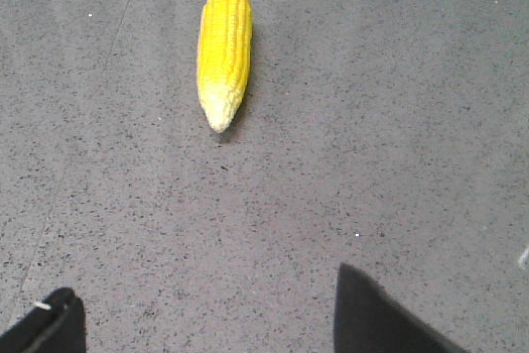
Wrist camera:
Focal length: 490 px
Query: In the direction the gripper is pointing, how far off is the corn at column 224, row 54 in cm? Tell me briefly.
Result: The corn at column 224, row 54 is 33.6 cm ahead.
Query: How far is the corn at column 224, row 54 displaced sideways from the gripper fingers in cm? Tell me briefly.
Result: From here, 1.2 cm to the right.
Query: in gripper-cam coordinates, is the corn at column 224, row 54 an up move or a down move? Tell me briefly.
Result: Nudge it up.
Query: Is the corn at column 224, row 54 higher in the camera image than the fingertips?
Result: Yes.
